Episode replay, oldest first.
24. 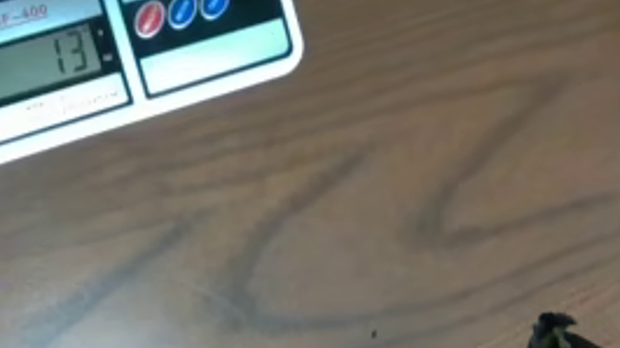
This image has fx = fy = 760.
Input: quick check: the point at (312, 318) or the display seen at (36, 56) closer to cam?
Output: the display seen at (36, 56)
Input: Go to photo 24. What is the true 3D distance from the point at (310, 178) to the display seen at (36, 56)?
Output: 13.2 centimeters
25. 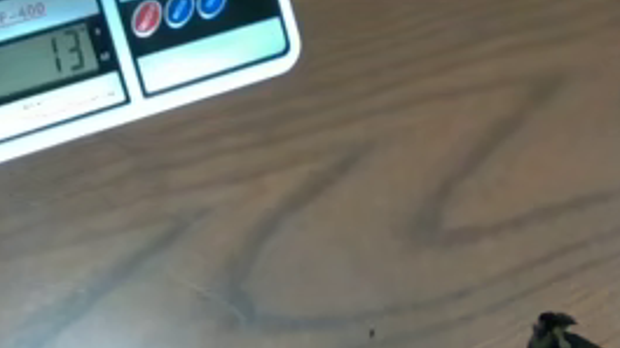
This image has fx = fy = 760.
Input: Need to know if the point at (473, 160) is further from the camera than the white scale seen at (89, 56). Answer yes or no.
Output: yes
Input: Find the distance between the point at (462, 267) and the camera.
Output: 37.5 centimeters
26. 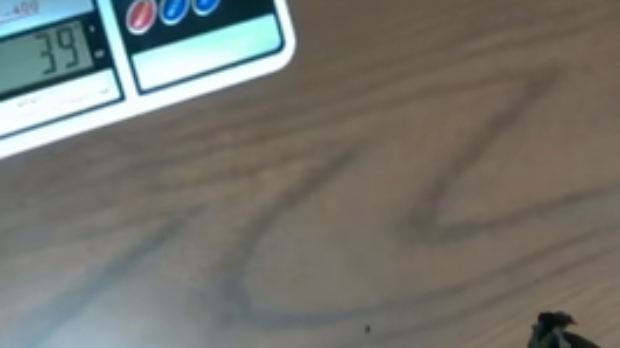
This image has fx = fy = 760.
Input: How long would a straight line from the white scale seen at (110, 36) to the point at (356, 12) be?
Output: 12.0 centimeters
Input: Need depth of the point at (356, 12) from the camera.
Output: 35.7 centimeters
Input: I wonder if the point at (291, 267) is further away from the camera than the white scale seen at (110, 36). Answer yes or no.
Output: yes
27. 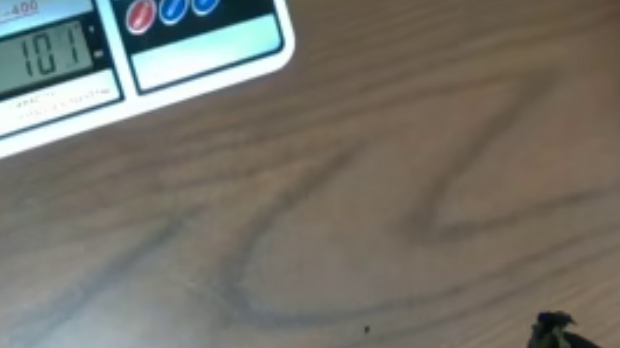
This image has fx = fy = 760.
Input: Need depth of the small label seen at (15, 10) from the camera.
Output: 27.8 centimeters
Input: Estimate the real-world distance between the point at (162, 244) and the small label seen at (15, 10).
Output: 11.5 centimeters
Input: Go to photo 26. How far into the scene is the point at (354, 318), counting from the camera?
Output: 35.4 centimeters
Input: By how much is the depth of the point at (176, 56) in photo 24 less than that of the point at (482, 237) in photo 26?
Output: 7.2 centimeters
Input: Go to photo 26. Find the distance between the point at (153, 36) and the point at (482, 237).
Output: 18.3 centimeters
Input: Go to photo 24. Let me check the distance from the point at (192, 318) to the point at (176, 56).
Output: 11.1 centimeters
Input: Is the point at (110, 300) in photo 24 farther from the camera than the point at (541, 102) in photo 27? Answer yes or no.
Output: no
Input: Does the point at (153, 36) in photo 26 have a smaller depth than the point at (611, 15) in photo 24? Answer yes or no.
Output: yes
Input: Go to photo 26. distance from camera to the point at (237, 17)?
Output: 31.7 centimeters
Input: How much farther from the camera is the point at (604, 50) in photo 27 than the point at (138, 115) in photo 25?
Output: 10.4 centimeters
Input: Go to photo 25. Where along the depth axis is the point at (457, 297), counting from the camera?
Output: 37.3 centimeters
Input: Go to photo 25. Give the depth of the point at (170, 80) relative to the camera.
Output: 30.8 centimeters
